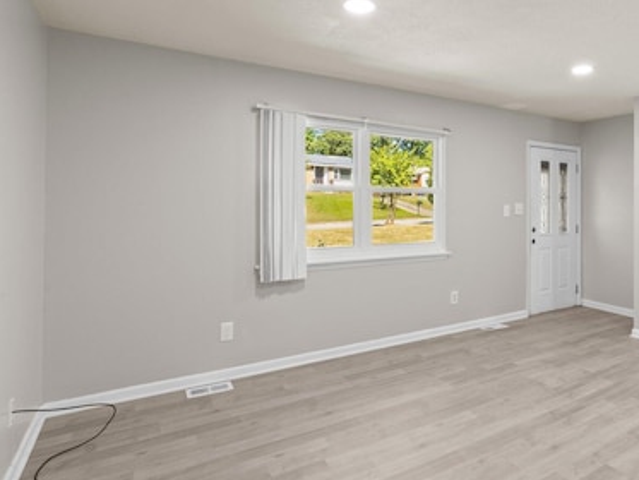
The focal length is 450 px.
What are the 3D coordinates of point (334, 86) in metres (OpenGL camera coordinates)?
(0.16, 1.39, -4.03)

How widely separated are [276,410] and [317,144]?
2189 millimetres

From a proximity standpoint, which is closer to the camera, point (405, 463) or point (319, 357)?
point (405, 463)

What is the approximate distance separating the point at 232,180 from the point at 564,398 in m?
2.95

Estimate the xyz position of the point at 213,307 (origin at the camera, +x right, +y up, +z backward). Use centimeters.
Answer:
(-76, -50, -375)

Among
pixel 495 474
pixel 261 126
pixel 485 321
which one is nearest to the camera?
pixel 495 474

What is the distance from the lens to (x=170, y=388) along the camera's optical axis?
367cm

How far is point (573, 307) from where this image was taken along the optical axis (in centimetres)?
555

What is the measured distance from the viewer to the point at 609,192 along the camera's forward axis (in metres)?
5.18

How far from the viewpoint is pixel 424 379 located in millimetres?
3539

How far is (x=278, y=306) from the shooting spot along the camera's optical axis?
3956 millimetres

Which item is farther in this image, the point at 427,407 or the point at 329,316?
the point at 329,316

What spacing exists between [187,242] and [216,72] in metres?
1.32

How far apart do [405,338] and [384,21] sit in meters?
2.97

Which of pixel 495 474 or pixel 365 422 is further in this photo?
pixel 365 422

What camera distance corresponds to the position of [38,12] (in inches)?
118

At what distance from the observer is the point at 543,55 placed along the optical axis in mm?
3075

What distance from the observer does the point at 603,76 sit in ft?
11.3

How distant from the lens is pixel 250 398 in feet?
11.3

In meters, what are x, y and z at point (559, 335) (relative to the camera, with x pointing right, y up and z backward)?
(2.50, -1.00, -4.43)

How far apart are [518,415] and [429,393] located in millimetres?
659

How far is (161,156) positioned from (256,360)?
174 centimetres

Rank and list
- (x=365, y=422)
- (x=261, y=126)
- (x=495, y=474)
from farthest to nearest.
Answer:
1. (x=261, y=126)
2. (x=365, y=422)
3. (x=495, y=474)
